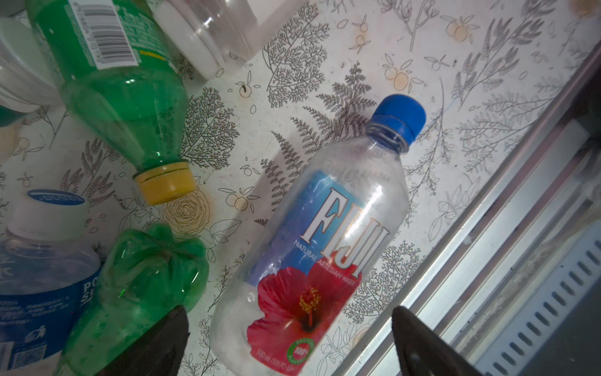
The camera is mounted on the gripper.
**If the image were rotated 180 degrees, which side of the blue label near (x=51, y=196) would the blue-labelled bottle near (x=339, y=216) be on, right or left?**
left

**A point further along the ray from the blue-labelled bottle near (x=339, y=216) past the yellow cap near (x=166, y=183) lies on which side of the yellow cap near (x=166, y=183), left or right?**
left

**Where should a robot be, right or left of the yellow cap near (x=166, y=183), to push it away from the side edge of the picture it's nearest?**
left

